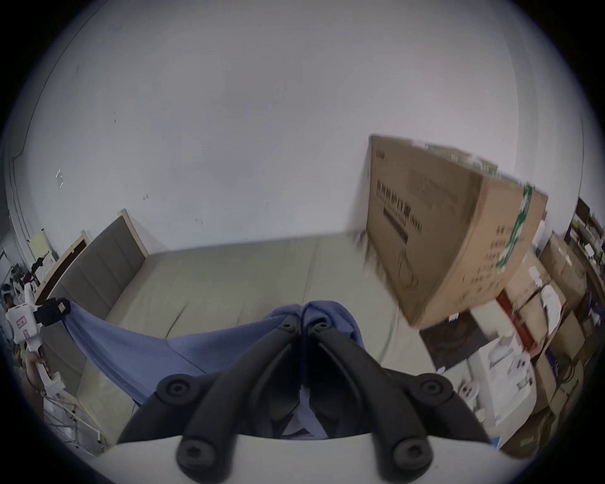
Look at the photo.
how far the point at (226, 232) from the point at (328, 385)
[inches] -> 39.2in
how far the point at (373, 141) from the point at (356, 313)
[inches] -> 28.1in
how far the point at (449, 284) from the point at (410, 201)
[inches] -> 10.7in
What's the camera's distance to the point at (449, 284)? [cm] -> 36.4cm
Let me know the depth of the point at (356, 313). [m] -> 0.564m
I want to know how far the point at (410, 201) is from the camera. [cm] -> 48.1cm
